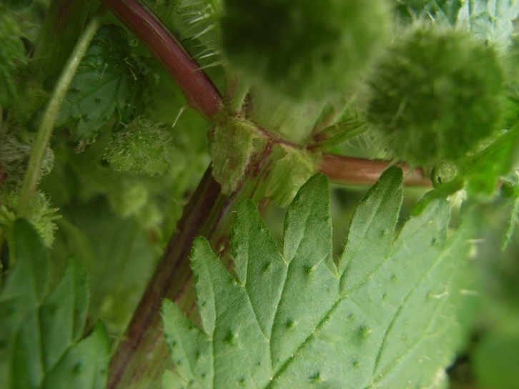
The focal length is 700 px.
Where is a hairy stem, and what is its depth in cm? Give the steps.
Location: (54, 112)
Edges: (17, 212), (101, 6)
Size in the image = √((101 - 17)² + (212 - 6)²) = 222 px
Physical size ≈ 2.0 cm
Distance = focal length × physical size / size in the image = 700 × 2.0 / 222 = 6.3 cm
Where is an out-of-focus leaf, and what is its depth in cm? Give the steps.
Location: (102, 84)
Edges: (79, 139), (124, 31)
Size in the image = √((124 - 79)² + (139 - 31)²) = 117 px
Physical size ≈ 1.1 cm
Distance = focal length × physical size / size in the image = 700 × 1.1 / 117 = 6.6 cm
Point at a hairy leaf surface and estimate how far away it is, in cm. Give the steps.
Location: (326, 298)
Edges: (165, 332), (463, 270)
Size in the image = √((463 - 165)² + (332 - 270)²) = 304 px
Physical size ≈ 2.8 cm
Distance = focal length × physical size / size in the image = 700 × 2.8 / 304 = 6.4 cm
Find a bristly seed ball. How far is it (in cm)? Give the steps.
Location: (436, 96)
Edges: (384, 144), (487, 46)
Size in the image = √((487 - 384)² + (144 - 46)²) = 142 px
Physical size ≈ 1.1 cm
Distance = focal length × physical size / size in the image = 700 × 1.1 / 142 = 5.4 cm
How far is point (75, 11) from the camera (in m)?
0.066
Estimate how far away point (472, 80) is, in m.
0.054
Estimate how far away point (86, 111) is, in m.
0.067
